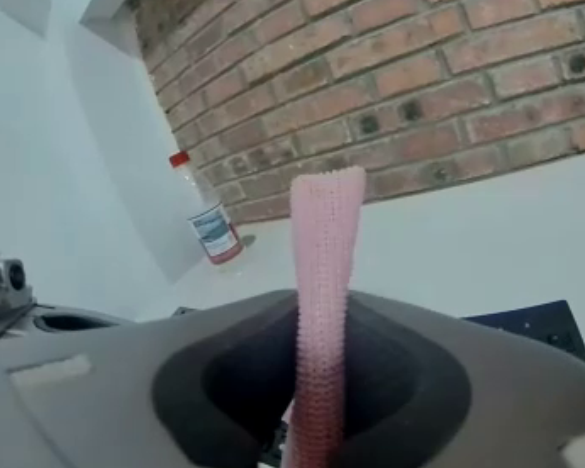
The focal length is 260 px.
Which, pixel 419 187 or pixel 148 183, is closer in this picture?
pixel 419 187

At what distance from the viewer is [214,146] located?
23.29 inches

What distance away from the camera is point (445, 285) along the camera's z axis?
244 mm

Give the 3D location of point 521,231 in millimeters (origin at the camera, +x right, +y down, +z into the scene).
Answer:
(262, 12, 234)

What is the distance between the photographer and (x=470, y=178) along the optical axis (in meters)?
0.369

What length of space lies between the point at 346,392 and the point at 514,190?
379 mm

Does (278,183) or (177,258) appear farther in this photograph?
(177,258)

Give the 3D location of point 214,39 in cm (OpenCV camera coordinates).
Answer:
(-18.1, -40.1, 43.8)

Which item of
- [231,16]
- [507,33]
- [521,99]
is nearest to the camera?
[507,33]

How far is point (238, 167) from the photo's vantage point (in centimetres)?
59.0

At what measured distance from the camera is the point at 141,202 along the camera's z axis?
60.0 centimetres

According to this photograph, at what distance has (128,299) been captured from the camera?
57.2 cm

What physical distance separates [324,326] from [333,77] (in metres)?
0.422

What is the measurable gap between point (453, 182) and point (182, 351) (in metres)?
0.459

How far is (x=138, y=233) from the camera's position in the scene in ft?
1.953

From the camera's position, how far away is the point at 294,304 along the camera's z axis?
0.301 ft

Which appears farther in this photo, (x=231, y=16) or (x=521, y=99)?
(x=231, y=16)

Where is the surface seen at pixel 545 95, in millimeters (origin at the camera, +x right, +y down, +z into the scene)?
(384, -187, 240)

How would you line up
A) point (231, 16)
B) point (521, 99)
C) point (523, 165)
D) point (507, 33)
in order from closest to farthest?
point (507, 33) → point (521, 99) → point (523, 165) → point (231, 16)

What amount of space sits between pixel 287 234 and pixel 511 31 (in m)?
0.532

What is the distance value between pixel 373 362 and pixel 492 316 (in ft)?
0.489

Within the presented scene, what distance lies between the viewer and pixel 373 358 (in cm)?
7.7

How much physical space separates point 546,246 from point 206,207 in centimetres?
45.3
